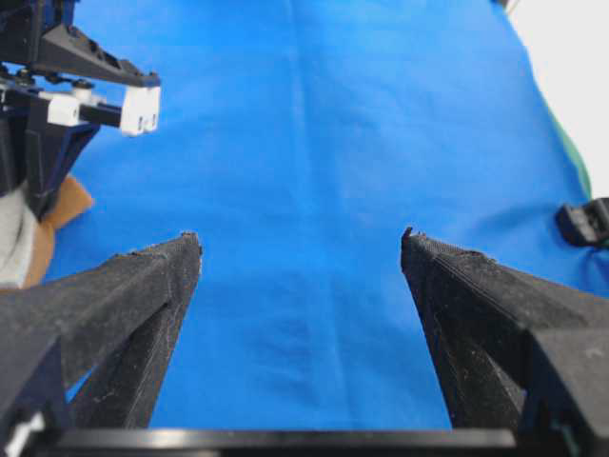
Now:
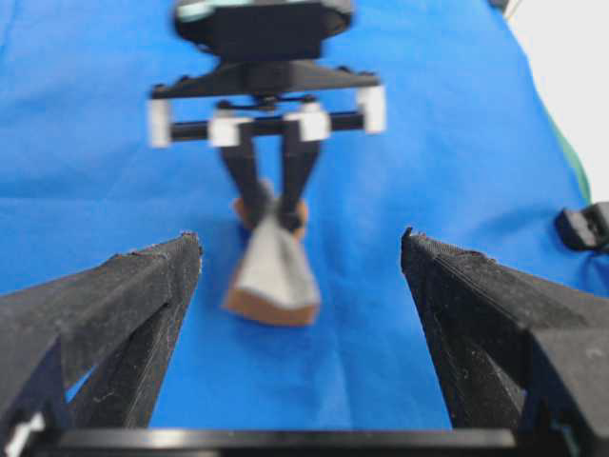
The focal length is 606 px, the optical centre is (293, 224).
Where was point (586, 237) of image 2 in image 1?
[587, 233]
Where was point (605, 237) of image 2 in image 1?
[605, 233]
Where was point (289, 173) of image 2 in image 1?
moved
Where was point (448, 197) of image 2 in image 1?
[448, 193]
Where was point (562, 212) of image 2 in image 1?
[563, 208]
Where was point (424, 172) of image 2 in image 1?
[424, 168]
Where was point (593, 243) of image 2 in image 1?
[593, 238]
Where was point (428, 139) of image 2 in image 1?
[428, 135]
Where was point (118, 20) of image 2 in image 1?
[117, 15]
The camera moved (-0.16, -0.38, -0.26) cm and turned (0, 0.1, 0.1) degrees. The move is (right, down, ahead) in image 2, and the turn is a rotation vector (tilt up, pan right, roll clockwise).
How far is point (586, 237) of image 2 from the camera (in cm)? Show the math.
Same point in image 1: (587, 233)
Lens distortion: small
With the camera's turn undone = (587, 233) rotated by (0, -0.1, -0.1) degrees = (586, 232)
Parallax in y = 232 - 237 = -5 px, too small to triangulate
Depth ≈ 46.2 cm
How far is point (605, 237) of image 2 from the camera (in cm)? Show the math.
Same point in image 1: (605, 233)
Lens distortion: small
With the camera's turn undone = (605, 233) rotated by (0, -0.1, -0.1) degrees = (604, 232)
Parallax in y = 232 - 237 = -5 px, too small to triangulate
Depth ≈ 46.6 cm
